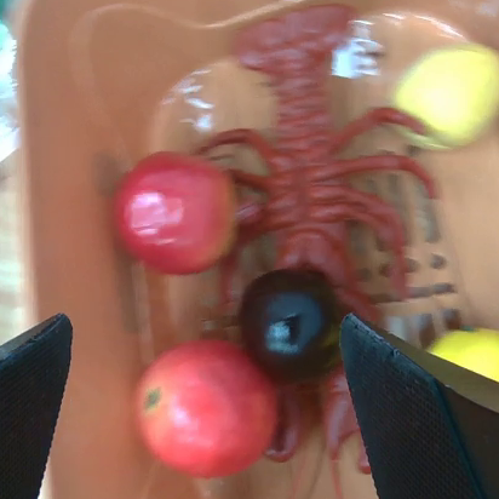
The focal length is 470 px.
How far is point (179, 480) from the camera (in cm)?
30.5
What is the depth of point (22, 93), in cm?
23.6
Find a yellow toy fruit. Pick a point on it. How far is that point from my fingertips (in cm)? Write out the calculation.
Where the fingertips would meet: pixel (207, 325), depth ≈ 14.9 cm
Yellow toy fruit: pixel (456, 90), depth ≈ 25.8 cm
Ahead = object depth - fingertip depth = 25.8 - 14.9 = 10.9 cm
Right of the fingertips ≈ 13.7 cm
Down from the fingertips ≈ -11.5 cm
Straight-line distance = √(ahead² + right² + down²) = √(10.9² + 13.7² + (-11.5)²) = 20.9 cm
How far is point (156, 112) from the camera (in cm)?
36.0
